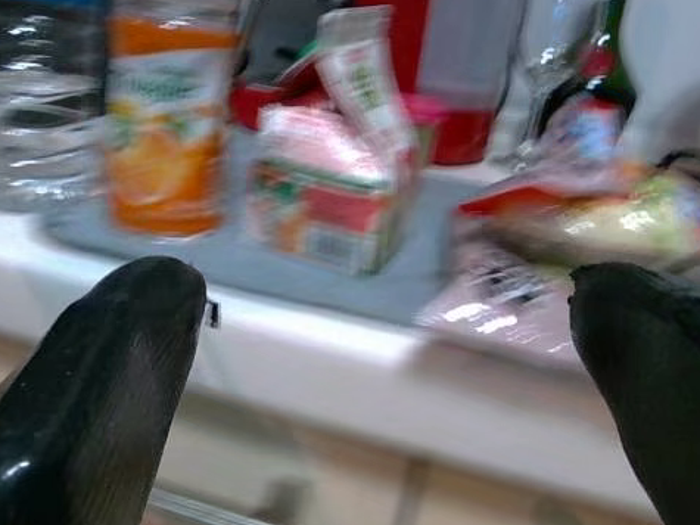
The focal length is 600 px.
Question: How far off is point <669, 505> from whoever took this picture? Roughly is fine.
Answer: About 8 centimetres.

Question: Estimate the camera's range to point <472, 379>. Roughly is fine.
Answer: About 22 centimetres.

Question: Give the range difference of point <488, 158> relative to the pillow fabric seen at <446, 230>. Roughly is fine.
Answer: Can't see any pillow fabric.

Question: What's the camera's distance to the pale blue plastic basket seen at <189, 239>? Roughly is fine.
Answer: Not in view.

Question: Estimate the real-world distance between the grey tray seen at <378, 295> and point <198, 90>. Roughly is fine.
Answer: About 12 centimetres.

